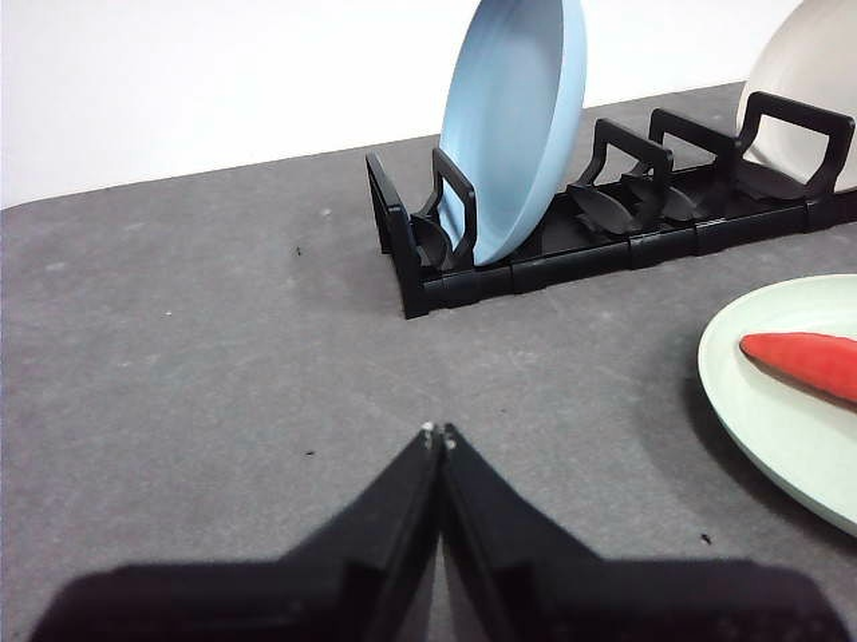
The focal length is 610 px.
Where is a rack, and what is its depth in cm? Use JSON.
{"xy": [652, 217], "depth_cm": 42.2}
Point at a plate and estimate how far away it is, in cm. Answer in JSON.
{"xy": [798, 435], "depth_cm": 28.0}
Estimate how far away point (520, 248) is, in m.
0.422
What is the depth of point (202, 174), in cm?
72.0
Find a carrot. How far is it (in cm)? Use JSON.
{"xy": [820, 360], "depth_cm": 29.0}
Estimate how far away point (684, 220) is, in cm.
43.7
